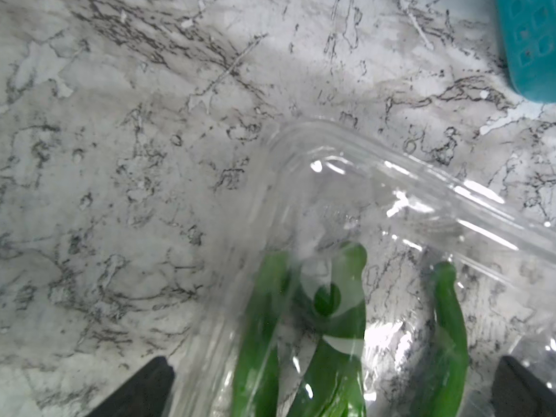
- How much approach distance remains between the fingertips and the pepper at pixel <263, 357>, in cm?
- ~2.2cm
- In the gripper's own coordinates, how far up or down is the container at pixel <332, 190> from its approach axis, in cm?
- Up 2.2cm
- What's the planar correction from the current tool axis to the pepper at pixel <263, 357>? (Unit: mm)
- Left 24mm and down 24mm
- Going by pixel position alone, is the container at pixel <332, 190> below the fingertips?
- No
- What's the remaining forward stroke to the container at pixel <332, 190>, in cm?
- ~6.7cm
